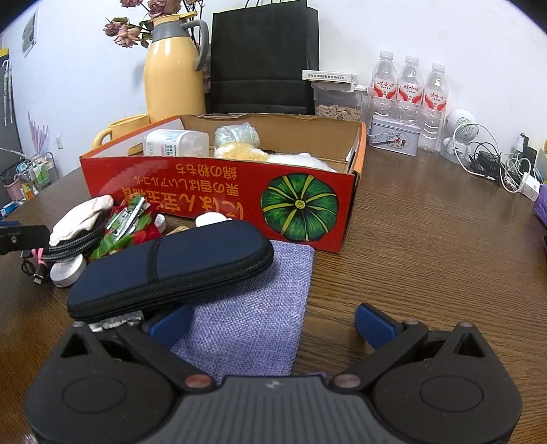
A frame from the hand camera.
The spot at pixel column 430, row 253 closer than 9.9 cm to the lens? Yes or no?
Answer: No.
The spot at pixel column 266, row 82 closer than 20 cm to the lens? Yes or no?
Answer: No.
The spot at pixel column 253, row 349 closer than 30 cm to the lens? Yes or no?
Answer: Yes.
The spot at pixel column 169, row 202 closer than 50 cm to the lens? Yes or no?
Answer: Yes.
